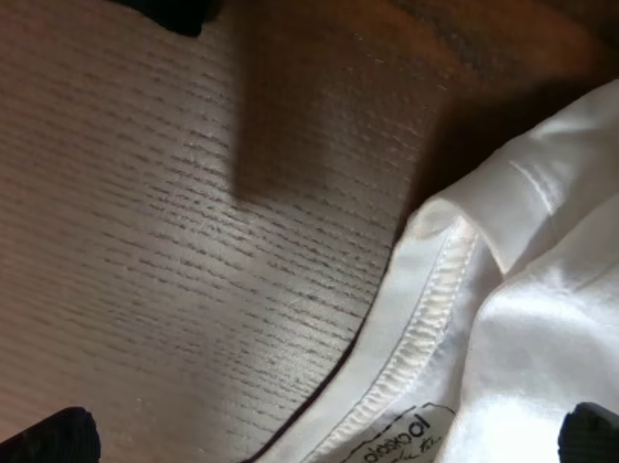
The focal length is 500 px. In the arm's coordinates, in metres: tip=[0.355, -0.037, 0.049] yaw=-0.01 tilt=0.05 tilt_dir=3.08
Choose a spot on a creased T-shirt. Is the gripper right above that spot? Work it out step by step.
Creased T-shirt: pixel (598, 280)
Going straight down, the gripper lands at: (336, 281)
Gap right in the picture ≈ 0.059 m
Gap up in the picture ≈ 0.020 m
Picture right, in the arm's axes = (cos(yaw), sin(yaw)) = (cos(-0.01), sin(-0.01)) = (1.000, -0.010)
Picture up, in the arm's axes = (-sin(yaw), cos(yaw)) = (0.010, 1.000)
Move = gap right × picture right + gap up × picture up = 0.059 × (1.000, -0.010) + 0.020 × (0.010, 1.000) = (0.059, 0.019) m
Target = tip + move = (0.355, -0.037) + (0.059, 0.019) = (0.414, -0.018) m
Length of the move = √(0.059² + 0.019²) = 0.062 m
Lined up (within 0.02 m)? 0.062 ≥ 0.02, so no
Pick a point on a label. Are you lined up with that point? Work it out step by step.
Label: pixel (403, 445)
Going straight down, the gripper lands at: (336, 281)
Gap right in the picture ≈ 0.024 m
Gap up in the picture ≈ -0.060 m
Picture right, in the arm's axes = (cos(yaw), sin(yaw)) = (cos(-0.01), sin(-0.01)) = (1.000, -0.010)
Picture up, in the arm's axes = (-sin(yaw), cos(yaw)) = (0.010, 1.000)
Move = gap right × picture right + gap up × picture up = 0.024 × (1.000, -0.010) + (-0.060) × (0.010, 1.000) = (0.023, -0.060) m
Target = tip + move = (0.355, -0.037) + (0.023, -0.060) = (0.378, -0.097) m
Length of the move = √(0.023² + (-0.060)²) = 0.064 m
Lined up (within 0.02 m)? 0.064 ≥ 0.02, so no
